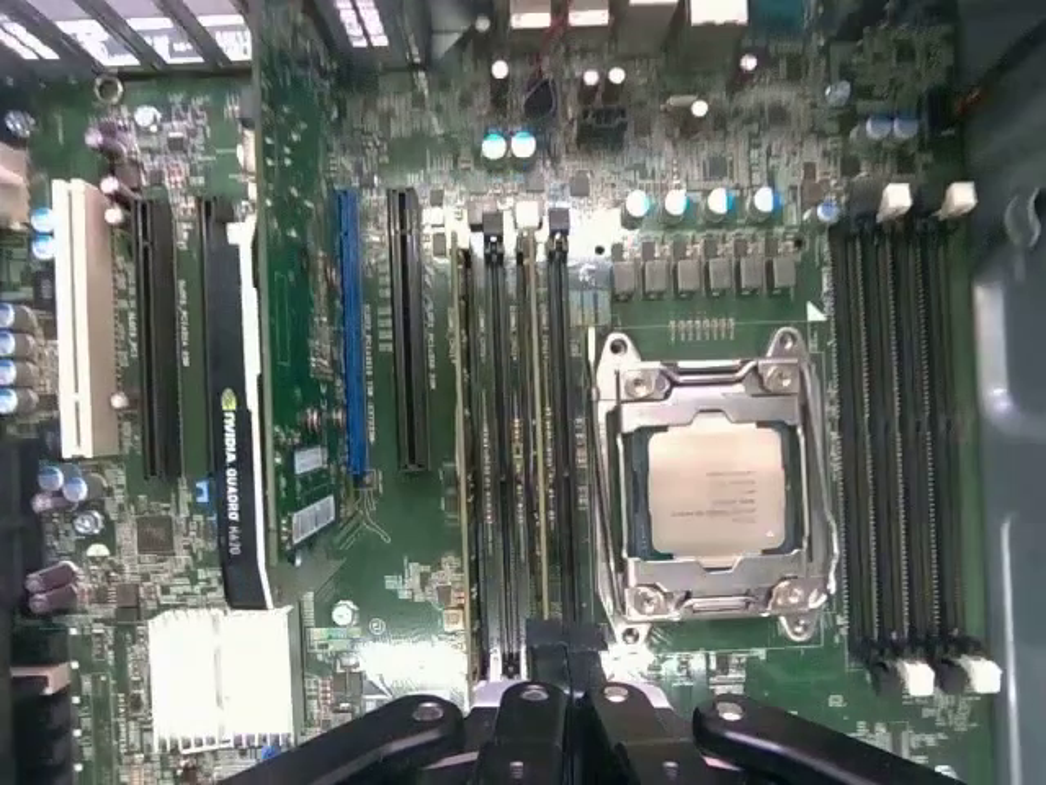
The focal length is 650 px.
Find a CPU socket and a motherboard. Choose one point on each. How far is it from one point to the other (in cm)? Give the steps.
CPU socket: pixel (713, 511), depth ≈ 20.4 cm
Motherboard: pixel (567, 318), depth ≈ 20.9 cm
Offset across the image ≈ 7.7 cm
Depth offset = 20.9 − 20.4 = 0.5 cm
Straight-line distance = √(offset across the image² + depth offset²) = √(7.7² + 0.5²) = 7.7 cm
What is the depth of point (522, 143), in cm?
20.4
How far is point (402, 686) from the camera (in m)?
0.210
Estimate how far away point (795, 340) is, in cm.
21.2
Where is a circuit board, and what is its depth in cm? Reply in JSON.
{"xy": [433, 319], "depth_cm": 21.1}
